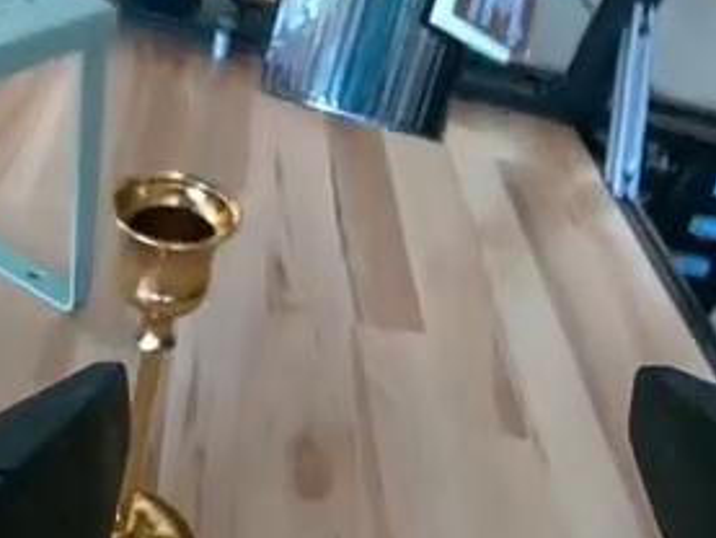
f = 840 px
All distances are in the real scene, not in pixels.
dist the spot at (489, 386) to the spot at (215, 342) = 144 mm.
dist the spot at (652, 531) to the spot at (277, 322) = 204 mm.
dist the spot at (487, 128) to the spot at (290, 355) = 345 mm.
more distant of the spot at (621, 324) / the spot at (652, 531) = The spot at (621, 324).
lens-to-spot at (487, 128) distance = 687 mm.
the spot at (489, 386) camera distance = 439 mm.
